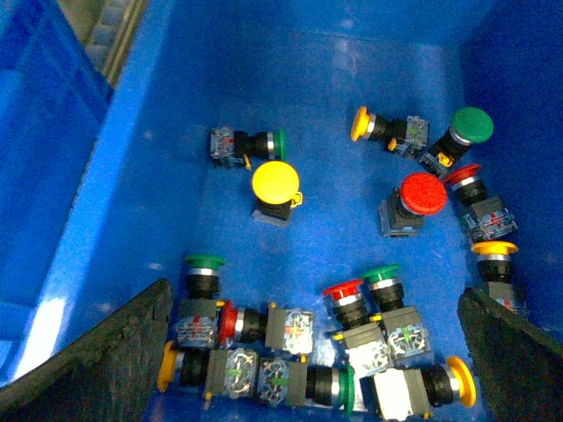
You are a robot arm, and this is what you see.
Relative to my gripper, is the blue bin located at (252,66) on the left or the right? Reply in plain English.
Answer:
To reach the blue bin located at (252,66), the hand has to go left.
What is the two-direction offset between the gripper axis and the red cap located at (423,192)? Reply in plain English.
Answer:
The in-plane displacement from the gripper axis to the red cap located at (423,192) amounts to 4.0 inches to the right and 2.1 inches down.
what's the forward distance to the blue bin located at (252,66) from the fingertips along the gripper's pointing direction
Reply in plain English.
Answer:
In the gripper's forward direction, the gap from the tips to the blue bin located at (252,66) measures 14.3 inches.
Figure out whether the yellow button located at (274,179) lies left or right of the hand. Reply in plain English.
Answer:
The yellow button located at (274,179) lies to the gripper's left.
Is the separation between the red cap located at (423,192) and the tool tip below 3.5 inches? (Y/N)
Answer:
N
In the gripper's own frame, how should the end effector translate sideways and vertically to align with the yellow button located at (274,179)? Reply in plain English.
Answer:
Aligning the claw with the yellow button located at (274,179) in the gripper's own frame takes 0.6 inches to the left and 2.0 inches down.
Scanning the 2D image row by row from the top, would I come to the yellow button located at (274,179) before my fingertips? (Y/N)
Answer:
Y.
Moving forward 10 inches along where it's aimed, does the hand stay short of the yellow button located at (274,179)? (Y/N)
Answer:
N
